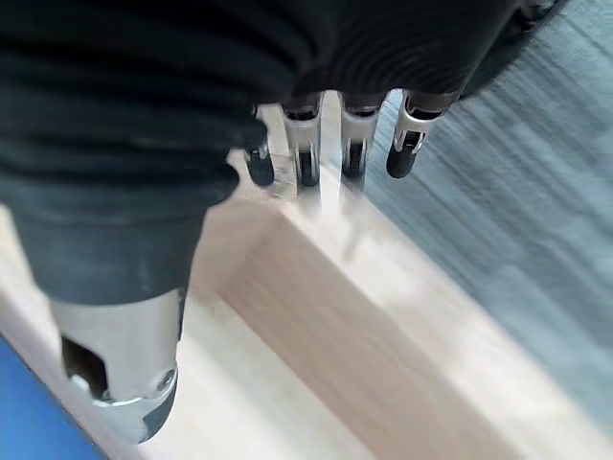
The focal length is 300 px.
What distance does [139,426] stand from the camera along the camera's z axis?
0.082 metres

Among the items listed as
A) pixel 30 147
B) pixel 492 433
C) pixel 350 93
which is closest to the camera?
pixel 30 147

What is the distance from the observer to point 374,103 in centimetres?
11.2

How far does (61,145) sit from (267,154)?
12.5 cm

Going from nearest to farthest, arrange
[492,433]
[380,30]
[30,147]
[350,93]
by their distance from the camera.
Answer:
[30,147], [380,30], [350,93], [492,433]

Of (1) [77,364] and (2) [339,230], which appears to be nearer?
(1) [77,364]

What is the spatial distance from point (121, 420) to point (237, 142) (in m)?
0.074

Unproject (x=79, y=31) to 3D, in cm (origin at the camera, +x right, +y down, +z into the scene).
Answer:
(-2.6, -2.7, 3.8)

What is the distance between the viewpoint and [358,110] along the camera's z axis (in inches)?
4.66

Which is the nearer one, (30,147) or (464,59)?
(30,147)

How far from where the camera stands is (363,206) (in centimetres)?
18.9

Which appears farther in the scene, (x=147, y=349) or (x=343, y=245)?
(x=343, y=245)

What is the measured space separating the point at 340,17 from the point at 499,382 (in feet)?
0.722

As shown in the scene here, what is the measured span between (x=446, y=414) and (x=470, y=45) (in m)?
0.202

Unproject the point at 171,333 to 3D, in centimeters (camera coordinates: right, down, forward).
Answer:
(-2.7, 2.1, 7.1)

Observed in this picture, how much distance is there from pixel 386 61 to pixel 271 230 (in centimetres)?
13.2

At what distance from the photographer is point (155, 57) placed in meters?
0.043

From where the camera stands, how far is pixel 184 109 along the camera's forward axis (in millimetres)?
48

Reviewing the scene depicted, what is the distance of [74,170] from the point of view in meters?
0.044

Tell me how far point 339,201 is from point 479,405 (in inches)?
6.03

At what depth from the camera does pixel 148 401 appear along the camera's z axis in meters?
0.076

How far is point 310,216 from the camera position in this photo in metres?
0.192

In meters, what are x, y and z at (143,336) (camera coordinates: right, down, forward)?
(-0.030, 0.019, 0.063)
